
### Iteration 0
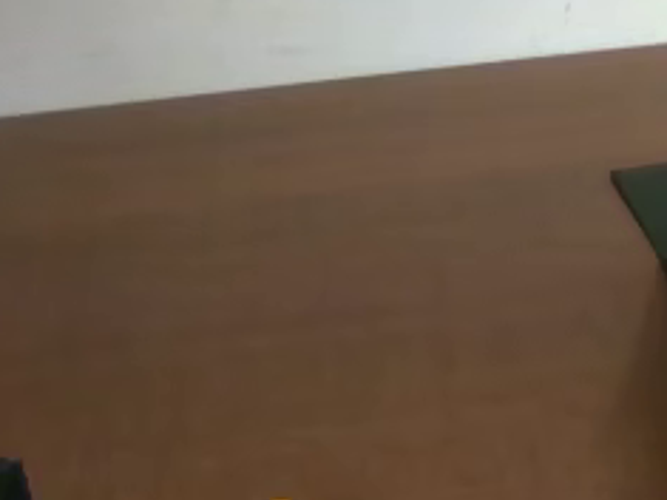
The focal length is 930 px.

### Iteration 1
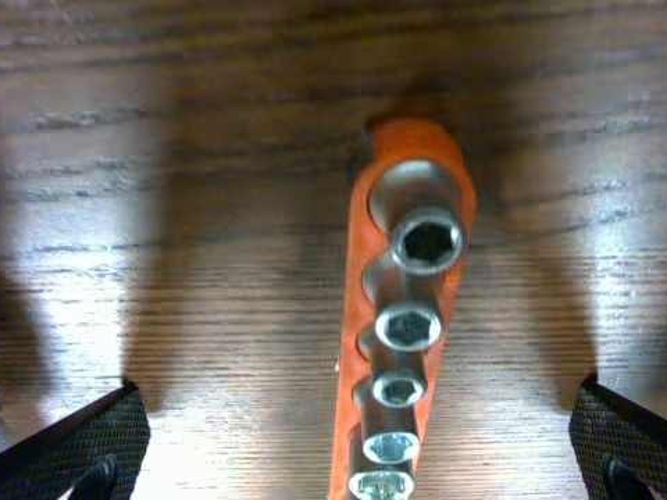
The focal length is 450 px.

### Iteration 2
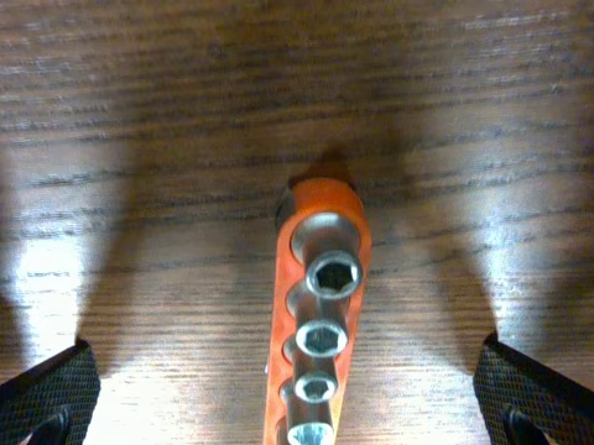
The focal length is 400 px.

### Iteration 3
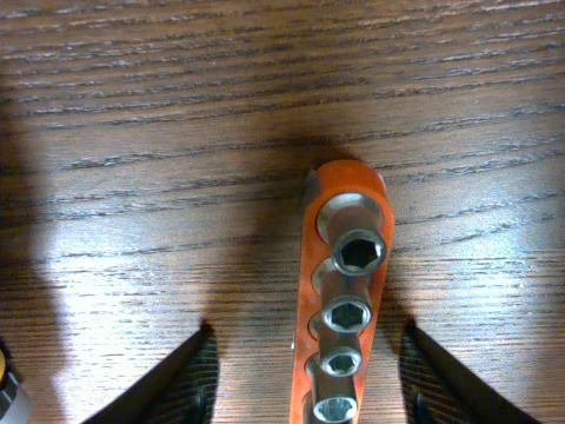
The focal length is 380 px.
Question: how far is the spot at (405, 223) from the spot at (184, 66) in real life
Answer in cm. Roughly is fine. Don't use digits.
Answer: Five centimetres.

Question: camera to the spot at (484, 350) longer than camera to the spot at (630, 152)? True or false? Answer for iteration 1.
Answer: True.

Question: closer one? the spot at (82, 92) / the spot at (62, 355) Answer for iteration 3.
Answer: The spot at (82, 92).

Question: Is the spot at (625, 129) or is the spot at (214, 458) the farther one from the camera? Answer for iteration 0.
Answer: The spot at (625, 129).

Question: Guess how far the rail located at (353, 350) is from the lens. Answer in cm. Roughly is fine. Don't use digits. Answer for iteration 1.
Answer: Seven centimetres.

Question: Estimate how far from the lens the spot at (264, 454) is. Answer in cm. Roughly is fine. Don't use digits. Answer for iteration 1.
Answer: Eleven centimetres.

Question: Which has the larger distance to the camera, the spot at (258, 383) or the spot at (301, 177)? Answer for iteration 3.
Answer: The spot at (258, 383).

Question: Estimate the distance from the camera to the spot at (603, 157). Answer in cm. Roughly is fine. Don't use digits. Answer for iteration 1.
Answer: Six centimetres.

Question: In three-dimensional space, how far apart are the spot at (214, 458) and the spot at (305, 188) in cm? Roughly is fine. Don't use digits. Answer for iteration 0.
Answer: Nineteen centimetres.

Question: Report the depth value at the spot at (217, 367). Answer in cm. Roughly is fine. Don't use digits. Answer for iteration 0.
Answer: Thirty-nine centimetres.

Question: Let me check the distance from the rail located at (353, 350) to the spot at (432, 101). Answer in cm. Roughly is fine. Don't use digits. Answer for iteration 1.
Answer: Four centimetres.

